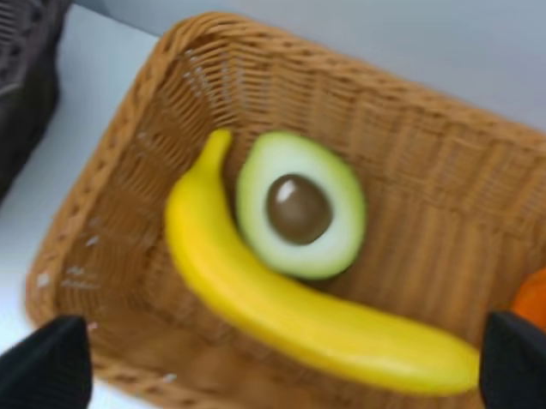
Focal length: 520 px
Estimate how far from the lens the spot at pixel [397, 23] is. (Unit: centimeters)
about 28 centimeters
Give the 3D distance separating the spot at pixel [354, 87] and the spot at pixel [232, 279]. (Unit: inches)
about 5 inches
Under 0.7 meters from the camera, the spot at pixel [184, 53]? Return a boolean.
true
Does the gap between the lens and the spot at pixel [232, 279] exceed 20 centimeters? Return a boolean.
true
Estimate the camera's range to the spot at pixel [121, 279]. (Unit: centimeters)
about 29 centimeters
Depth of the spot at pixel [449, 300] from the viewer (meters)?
about 0.32 meters
